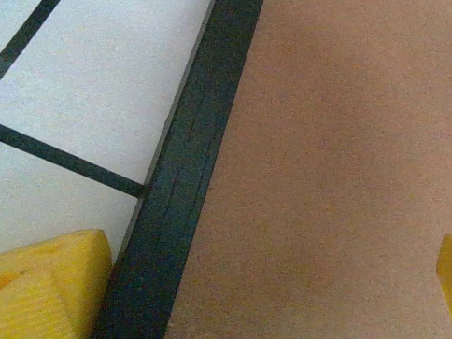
Checking: how far is the board at [374, 124] from my camera right now in cm? A rough figure will do.

About 15 centimeters.

To center the board at [374, 124] on the gripper's axis, what sideways and vertical motion is required in cm? A rough figure will do.

Right by 4 centimeters / up by 0 centimeters.

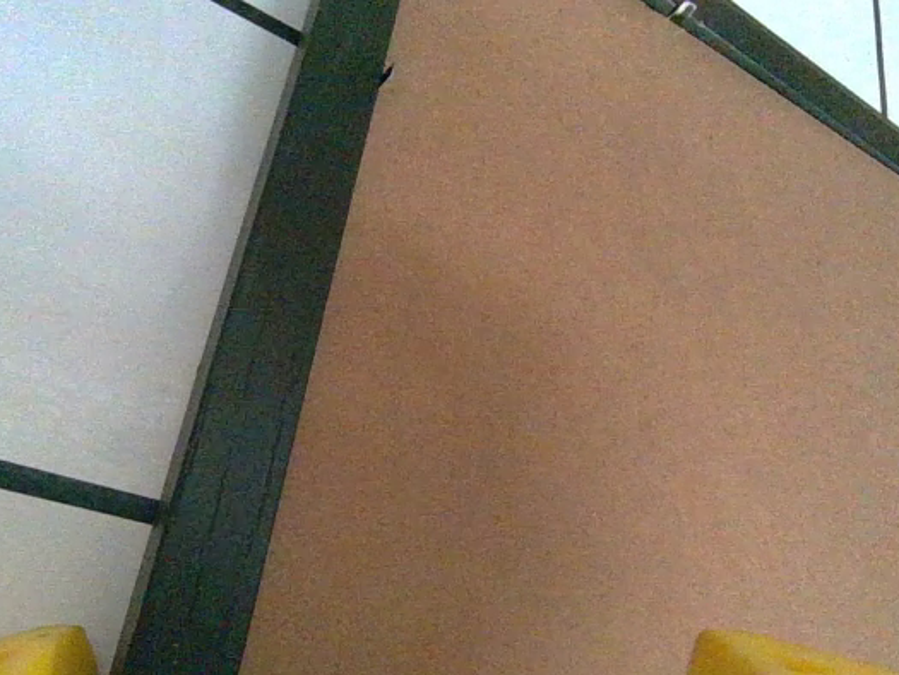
Checking: how far is the board at [572, 429] from my camera right now in cm? A rough figure will do.

About 15 centimeters.

To center the board at [572, 429] on the gripper's axis, what sideways and vertical motion is required in cm? A rough figure will do.

Right by 4 centimeters / up by 0 centimeters.

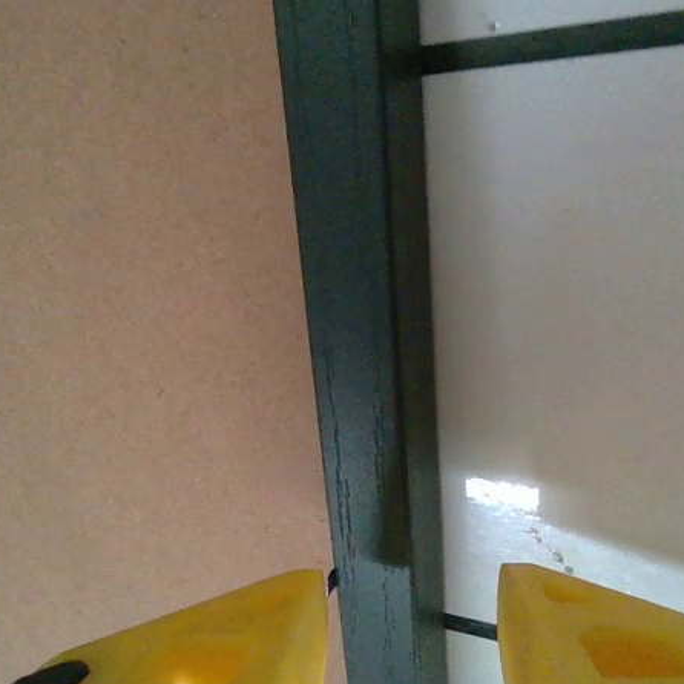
Checking: how far is the board at [108, 309] from my camera right now in cm? A rough figure will do.

About 13 centimeters.

To center the board at [108, 309] on the gripper's axis, what sideways and vertical motion is required in cm? A rough figure will do.

Left by 6 centimeters / up by 3 centimeters.

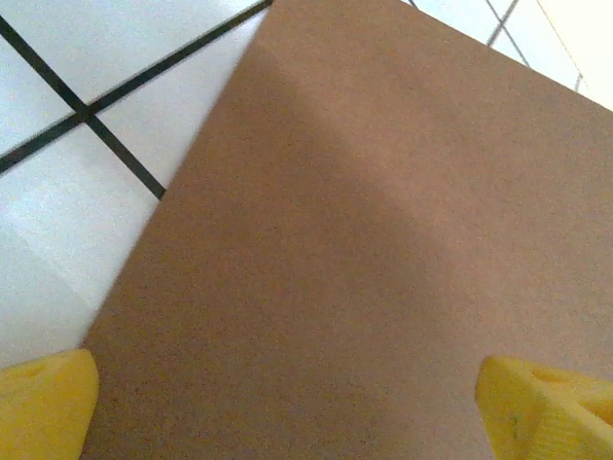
Checking: how far is the board at [366, 236] from my camera right now in cm? A rough figure will do.

About 16 centimeters.

